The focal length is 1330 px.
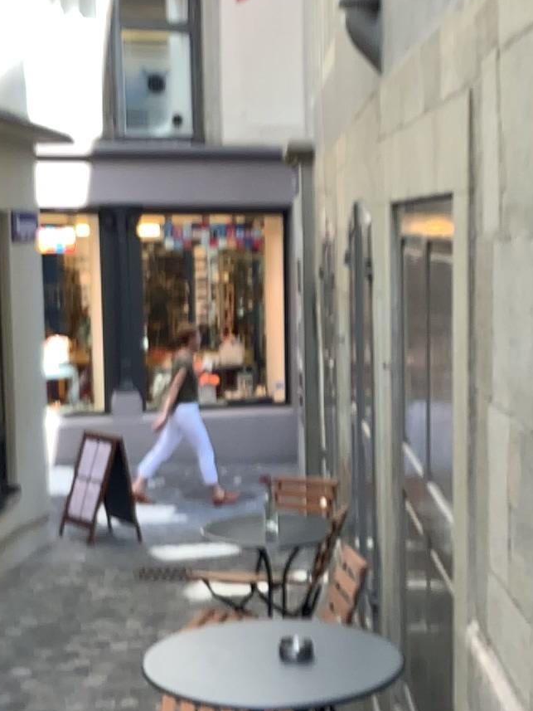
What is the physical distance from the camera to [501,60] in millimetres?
2172

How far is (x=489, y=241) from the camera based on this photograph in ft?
7.60

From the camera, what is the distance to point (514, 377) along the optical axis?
2.12m

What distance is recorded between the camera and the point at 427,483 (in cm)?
369
